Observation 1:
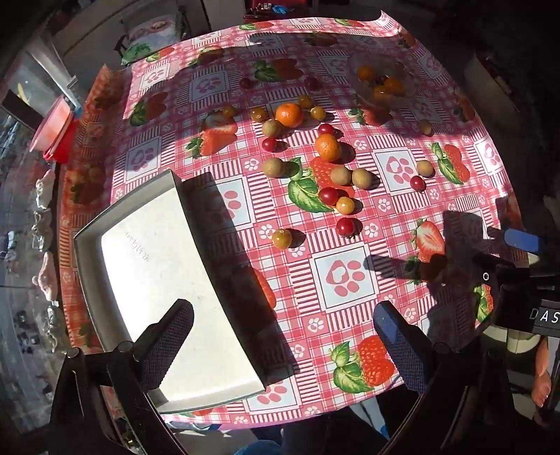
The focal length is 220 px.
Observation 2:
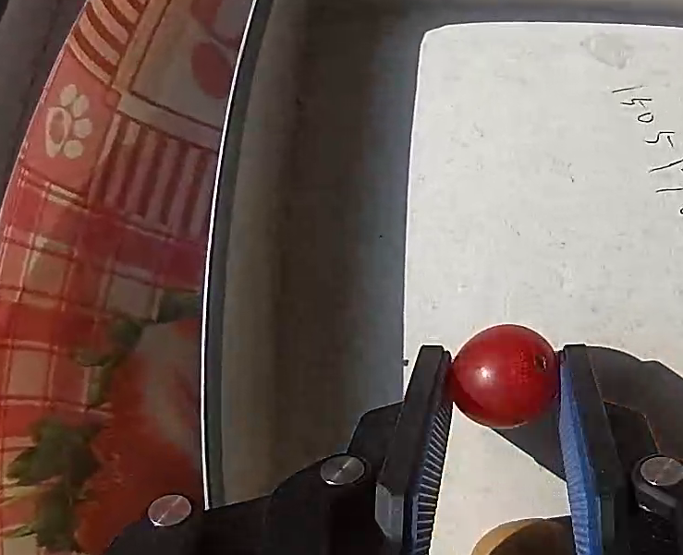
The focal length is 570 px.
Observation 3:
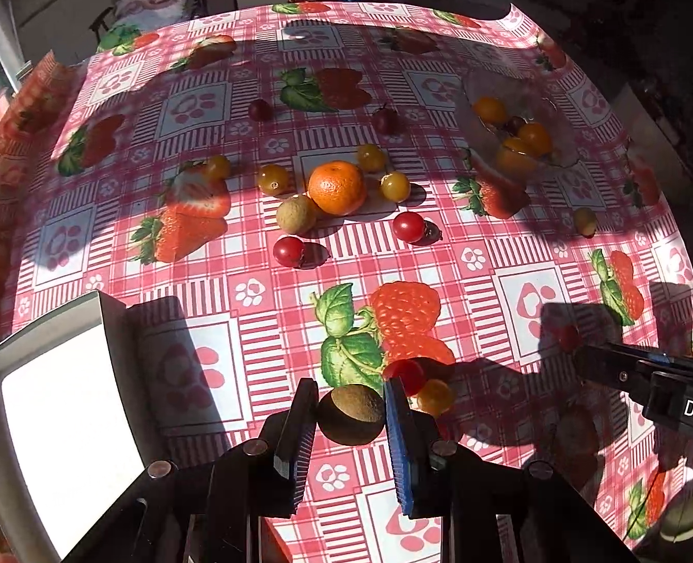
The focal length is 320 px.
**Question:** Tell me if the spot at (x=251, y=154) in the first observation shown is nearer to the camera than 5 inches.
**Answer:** nope

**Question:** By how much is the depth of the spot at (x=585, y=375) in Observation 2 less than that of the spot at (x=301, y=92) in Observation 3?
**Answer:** 6.5 inches

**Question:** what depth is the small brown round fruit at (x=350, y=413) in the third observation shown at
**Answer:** 4.1 inches

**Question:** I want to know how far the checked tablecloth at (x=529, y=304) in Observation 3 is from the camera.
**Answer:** 8.5 inches

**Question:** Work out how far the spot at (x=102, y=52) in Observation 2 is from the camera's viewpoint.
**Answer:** 5.3 inches

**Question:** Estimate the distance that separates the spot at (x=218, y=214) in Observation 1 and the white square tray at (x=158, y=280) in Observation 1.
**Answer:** 4.8 inches

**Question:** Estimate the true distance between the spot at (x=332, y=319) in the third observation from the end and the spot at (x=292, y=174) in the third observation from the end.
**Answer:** 7.4 inches

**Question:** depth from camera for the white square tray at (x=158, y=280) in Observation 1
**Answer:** 9.8 inches

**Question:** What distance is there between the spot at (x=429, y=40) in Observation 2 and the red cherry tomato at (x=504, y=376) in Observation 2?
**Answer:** 3.9 inches

